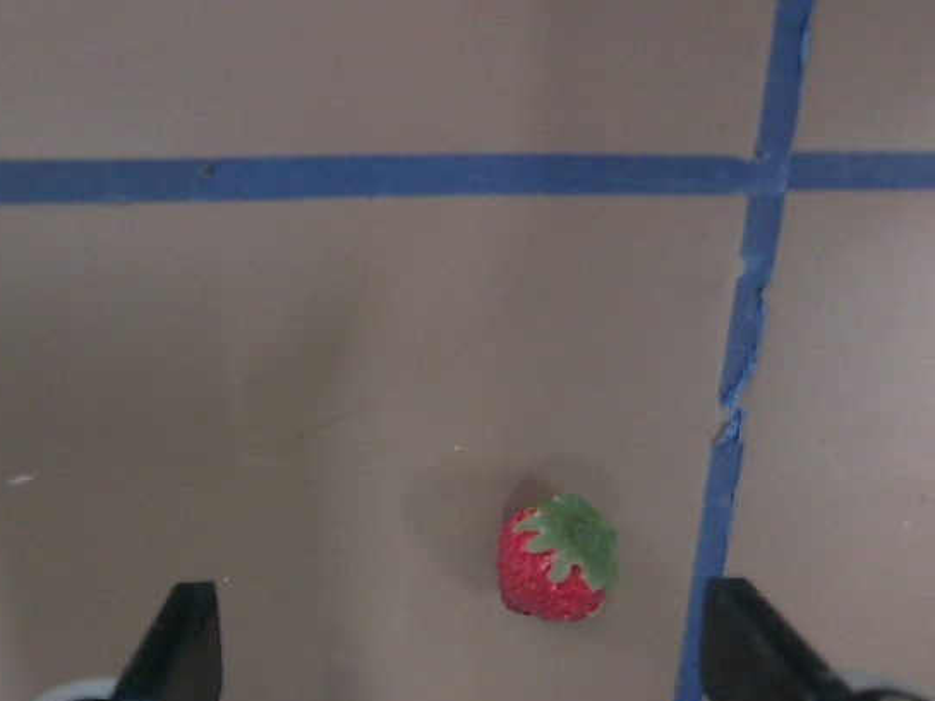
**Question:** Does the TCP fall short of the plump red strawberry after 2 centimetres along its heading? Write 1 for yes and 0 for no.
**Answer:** 1

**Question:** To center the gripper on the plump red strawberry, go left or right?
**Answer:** right

